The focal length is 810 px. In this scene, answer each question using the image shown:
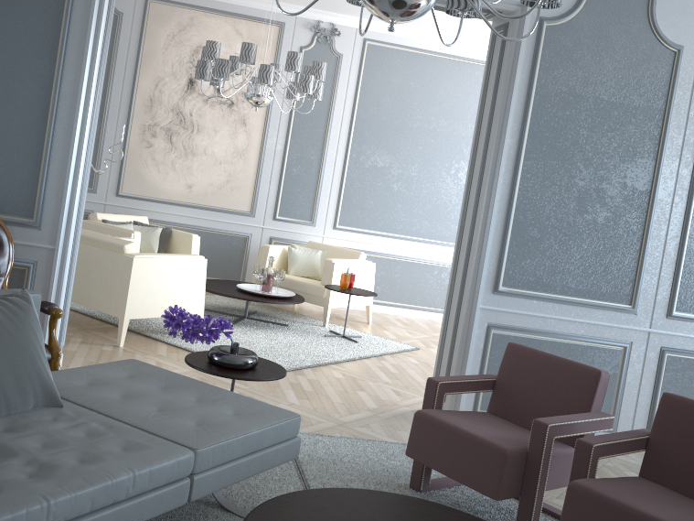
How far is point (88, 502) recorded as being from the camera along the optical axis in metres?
1.94

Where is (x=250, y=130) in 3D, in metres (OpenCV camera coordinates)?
(-0.90, -1.21, 7.50)

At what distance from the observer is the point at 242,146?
295 inches

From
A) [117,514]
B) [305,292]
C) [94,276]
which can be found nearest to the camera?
[117,514]

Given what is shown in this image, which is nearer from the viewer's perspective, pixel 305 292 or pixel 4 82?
pixel 4 82

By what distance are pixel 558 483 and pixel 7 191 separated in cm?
270

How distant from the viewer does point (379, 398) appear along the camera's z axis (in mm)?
4708

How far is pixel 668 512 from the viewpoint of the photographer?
2530mm

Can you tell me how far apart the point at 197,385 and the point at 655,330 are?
2679 mm

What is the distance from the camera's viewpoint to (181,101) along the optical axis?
7335 millimetres

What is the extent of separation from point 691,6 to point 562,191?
1203mm

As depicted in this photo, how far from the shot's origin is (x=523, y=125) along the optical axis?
13.8 feet

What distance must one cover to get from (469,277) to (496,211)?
1.21ft

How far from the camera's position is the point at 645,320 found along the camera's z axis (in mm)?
4480

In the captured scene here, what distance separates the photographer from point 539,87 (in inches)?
165

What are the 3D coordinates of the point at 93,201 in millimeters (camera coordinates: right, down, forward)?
(-2310, -532, 7276)

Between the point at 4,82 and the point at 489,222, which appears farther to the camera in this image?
the point at 489,222

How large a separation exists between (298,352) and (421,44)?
12.0 ft

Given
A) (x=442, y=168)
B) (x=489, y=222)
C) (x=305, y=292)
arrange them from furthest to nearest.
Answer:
(x=442, y=168), (x=305, y=292), (x=489, y=222)

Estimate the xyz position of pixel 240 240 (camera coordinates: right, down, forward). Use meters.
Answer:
(-1.01, -0.19, 7.61)

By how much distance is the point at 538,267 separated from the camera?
431 centimetres

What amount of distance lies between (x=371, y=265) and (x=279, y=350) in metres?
1.87

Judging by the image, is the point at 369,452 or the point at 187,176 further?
the point at 187,176
